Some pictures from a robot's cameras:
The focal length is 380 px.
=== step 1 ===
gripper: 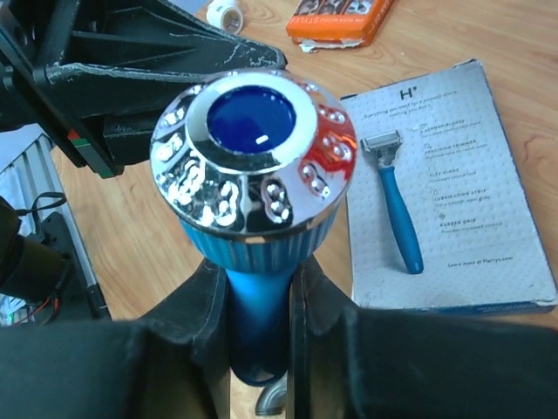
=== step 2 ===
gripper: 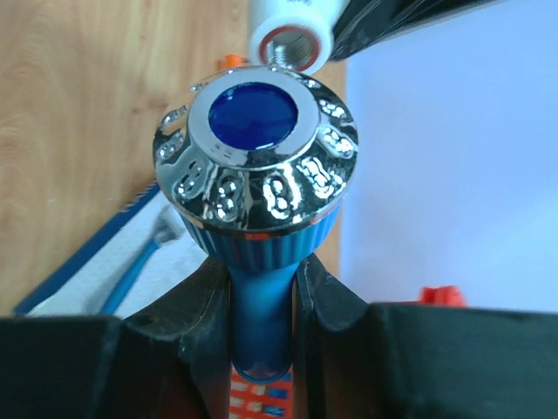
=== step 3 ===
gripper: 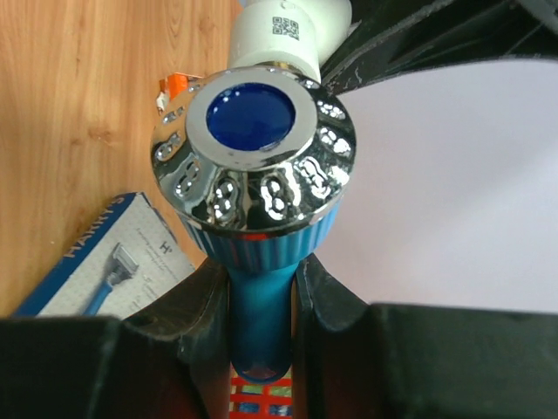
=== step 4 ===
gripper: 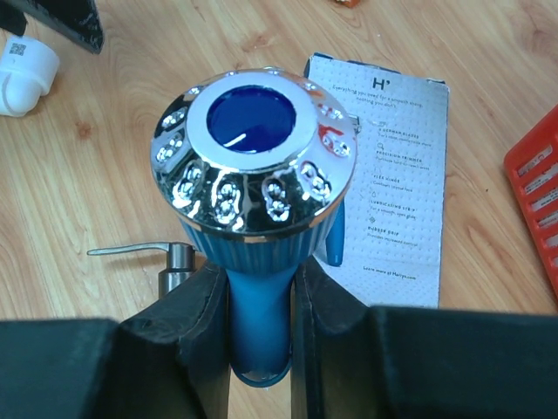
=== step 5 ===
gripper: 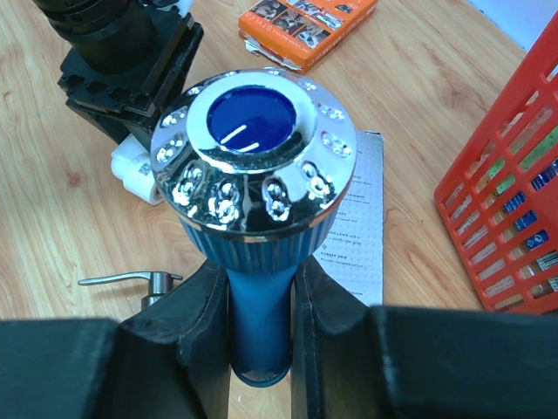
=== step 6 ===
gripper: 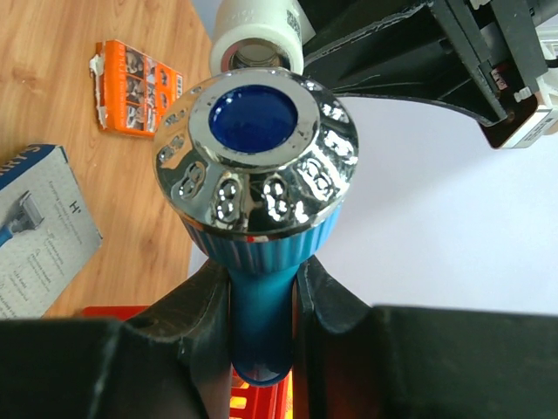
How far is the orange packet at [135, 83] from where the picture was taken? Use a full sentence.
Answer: The estimated depth of the orange packet at [135, 83] from the camera is 0.445 m.
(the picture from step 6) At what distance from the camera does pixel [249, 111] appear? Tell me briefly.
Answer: Pixel [249, 111] lies at roughly 0.077 m from the camera.
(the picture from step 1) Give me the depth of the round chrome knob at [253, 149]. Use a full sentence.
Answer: The photo places the round chrome knob at [253, 149] at a depth of 0.072 m.
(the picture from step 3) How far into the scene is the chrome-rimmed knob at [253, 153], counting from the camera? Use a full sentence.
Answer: The chrome-rimmed knob at [253, 153] is at a depth of 0.071 m.
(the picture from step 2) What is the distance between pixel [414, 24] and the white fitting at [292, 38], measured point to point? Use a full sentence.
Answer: Between pixel [414, 24] and the white fitting at [292, 38], the distance is 0.070 m.
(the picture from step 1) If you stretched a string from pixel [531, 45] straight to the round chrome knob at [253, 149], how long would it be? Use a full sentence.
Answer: Pixel [531, 45] and the round chrome knob at [253, 149] are 0.355 m apart.
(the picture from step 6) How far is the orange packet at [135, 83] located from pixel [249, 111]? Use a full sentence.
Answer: Measured point to point, the orange packet at [135, 83] and pixel [249, 111] are 0.426 m apart.
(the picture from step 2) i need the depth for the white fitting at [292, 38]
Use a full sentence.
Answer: From the lens, the white fitting at [292, 38] is about 0.163 m away.
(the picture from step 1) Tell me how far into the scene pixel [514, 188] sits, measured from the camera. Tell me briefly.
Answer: Pixel [514, 188] has a depth from the camera of 0.243 m.
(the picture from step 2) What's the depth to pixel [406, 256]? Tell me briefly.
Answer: Pixel [406, 256] sits 0.651 m from the camera.
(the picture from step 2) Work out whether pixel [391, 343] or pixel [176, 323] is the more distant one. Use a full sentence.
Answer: Depth comparison of pixel [391, 343] and pixel [176, 323]: the farther is pixel [176, 323].
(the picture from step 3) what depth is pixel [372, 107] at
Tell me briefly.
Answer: The depth at pixel [372, 107] is 0.712 m.
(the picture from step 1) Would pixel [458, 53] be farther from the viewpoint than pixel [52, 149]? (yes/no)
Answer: No.
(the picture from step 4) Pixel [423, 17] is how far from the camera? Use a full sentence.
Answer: From where the picture was taken, pixel [423, 17] is about 0.373 m away.
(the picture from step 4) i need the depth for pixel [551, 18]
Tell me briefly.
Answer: The depth of pixel [551, 18] is 0.391 m.
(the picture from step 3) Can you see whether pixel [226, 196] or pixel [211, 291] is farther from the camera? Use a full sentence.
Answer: Between pixel [211, 291] and pixel [226, 196], the one that lies farther from the camera is pixel [211, 291].
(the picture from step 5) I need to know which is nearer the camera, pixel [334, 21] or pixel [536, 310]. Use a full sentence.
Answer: Of the two, pixel [334, 21] and pixel [536, 310], the one nearest the camera is pixel [536, 310].
